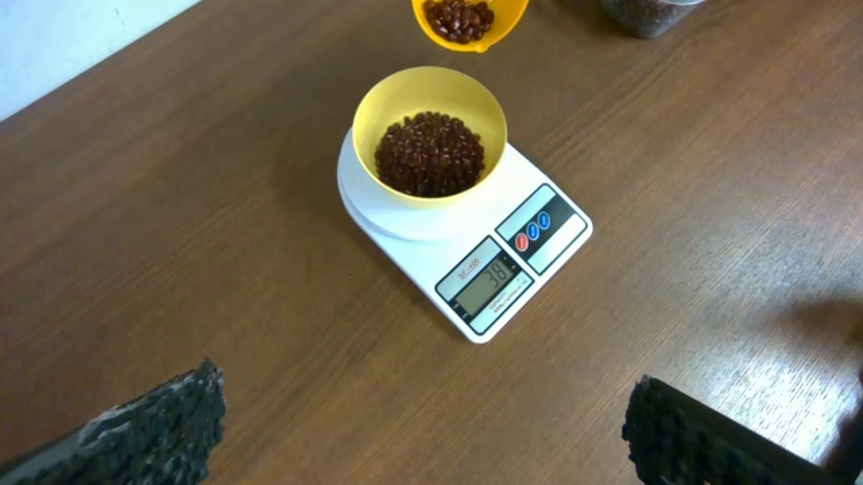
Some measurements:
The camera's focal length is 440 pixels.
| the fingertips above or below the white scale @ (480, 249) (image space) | below |
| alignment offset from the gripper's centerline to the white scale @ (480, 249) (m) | 0.041 right / 0.098 down |
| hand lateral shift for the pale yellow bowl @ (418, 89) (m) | 0.012 left |
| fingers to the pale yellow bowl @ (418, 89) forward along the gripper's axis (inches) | 12.7 |
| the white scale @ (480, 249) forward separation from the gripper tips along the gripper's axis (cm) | 26.2 |
